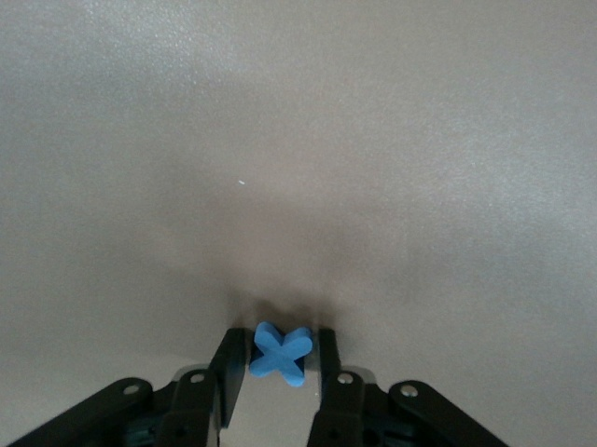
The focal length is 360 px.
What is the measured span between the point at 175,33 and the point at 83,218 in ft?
0.265

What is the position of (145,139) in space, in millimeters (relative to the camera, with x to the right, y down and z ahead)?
(-60, -34, 138)

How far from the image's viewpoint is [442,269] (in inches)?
5.78

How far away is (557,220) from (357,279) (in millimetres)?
82

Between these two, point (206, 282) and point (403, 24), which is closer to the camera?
point (403, 24)

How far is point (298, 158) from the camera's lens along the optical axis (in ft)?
0.455

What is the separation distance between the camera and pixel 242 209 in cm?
14.3

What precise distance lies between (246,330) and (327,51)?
0.378 ft

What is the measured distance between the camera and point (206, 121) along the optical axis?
13.6 cm

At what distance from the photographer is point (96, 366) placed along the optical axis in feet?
0.527

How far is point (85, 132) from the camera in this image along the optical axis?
13.8 centimetres

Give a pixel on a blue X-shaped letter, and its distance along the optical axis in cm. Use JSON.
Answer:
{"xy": [277, 352], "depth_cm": 14.7}

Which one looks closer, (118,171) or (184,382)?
(184,382)

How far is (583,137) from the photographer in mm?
134

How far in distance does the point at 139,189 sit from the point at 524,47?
15.3 cm

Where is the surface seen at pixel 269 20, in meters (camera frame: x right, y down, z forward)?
(-0.012, -0.074, 0.128)

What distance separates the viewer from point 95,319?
0.511ft
